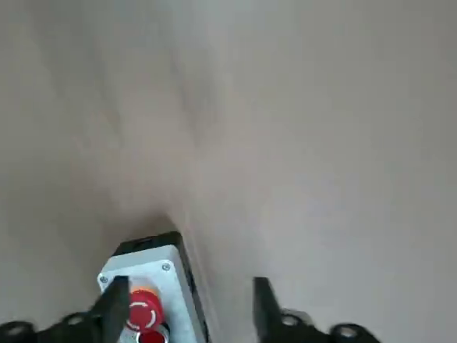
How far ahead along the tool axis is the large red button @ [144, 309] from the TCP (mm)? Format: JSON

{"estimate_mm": 89}

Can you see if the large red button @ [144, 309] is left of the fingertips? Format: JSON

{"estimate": true}

